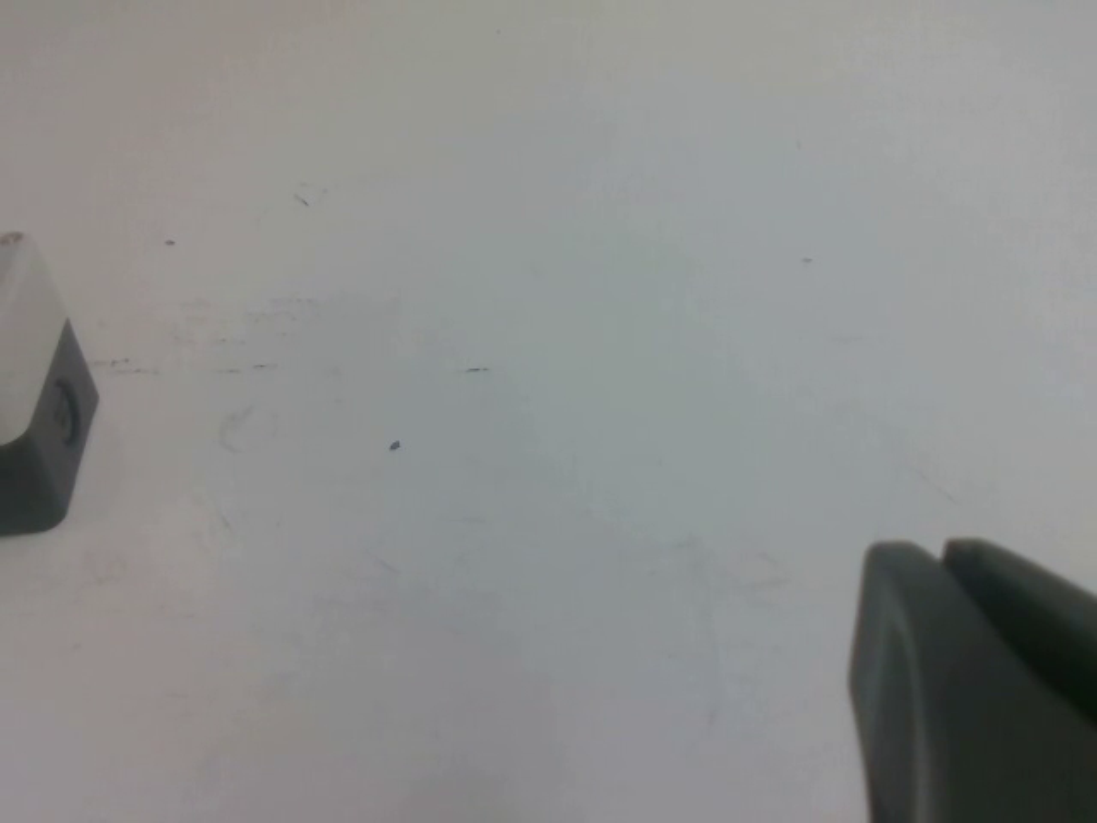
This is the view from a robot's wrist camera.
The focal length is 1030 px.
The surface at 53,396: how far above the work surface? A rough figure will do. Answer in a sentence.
It's 3 cm up.
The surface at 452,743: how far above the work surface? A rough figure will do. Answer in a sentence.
Its height is 0 cm.
